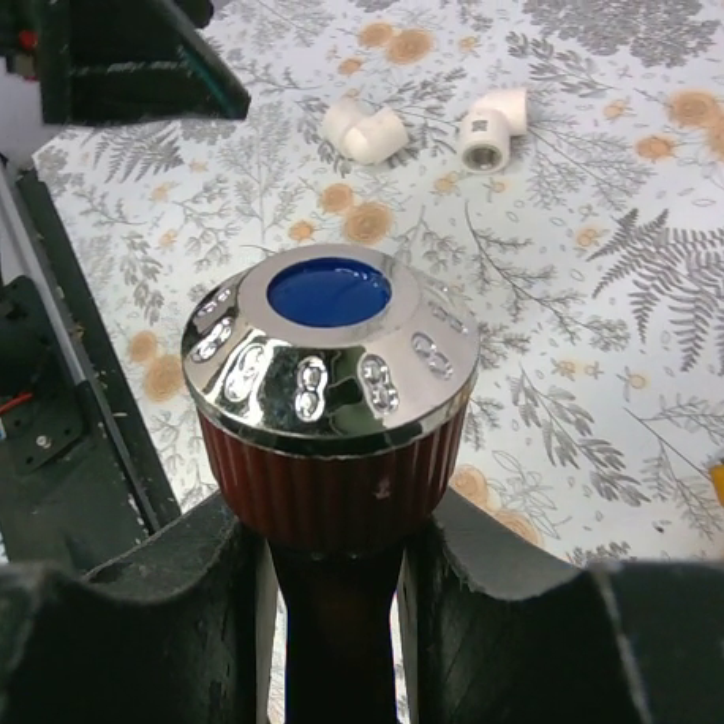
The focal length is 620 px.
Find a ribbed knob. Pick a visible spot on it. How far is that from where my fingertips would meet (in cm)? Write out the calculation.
Where the fingertips would meet: at (336, 454), depth ≈ 14.9 cm
Ribbed knob: at (332, 356), depth ≈ 7.3 cm
Ahead = object depth − fingertip depth = 7.3 − 14.9 = -7.6 cm
Right of the fingertips ≈ 0.1 cm
Down from the fingertips ≈ -2.1 cm
Total distance = √(ahead² + right² + down²) = √((-7.6)² + 0.1² + (-2.1)²) = 7.9 cm
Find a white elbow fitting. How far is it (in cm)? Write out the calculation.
Pixel: (497, 117)
Edge pixels: (492, 92), (492, 171)
Size in pixels = 171 − 92 = 79 px
Real size ≈ 5.5 cm
Distance from the camera = focal length × real size ÷ size in pixels = 620 × 5.5 ÷ 79 = 43.2 cm
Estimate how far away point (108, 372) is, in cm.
52.8
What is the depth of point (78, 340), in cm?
55.3
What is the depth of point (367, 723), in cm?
10.6
